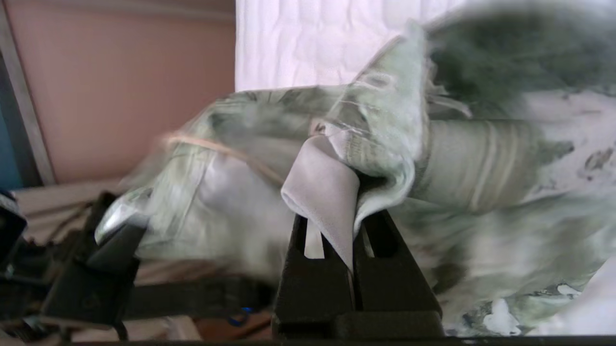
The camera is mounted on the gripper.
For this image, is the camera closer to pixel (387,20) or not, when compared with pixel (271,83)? Yes.
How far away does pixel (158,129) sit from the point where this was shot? 1.424 m.
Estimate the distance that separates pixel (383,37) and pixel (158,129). 1.259 m.
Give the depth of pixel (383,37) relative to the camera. 0.450 m.
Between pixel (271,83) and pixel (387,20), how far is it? 0.325 m.
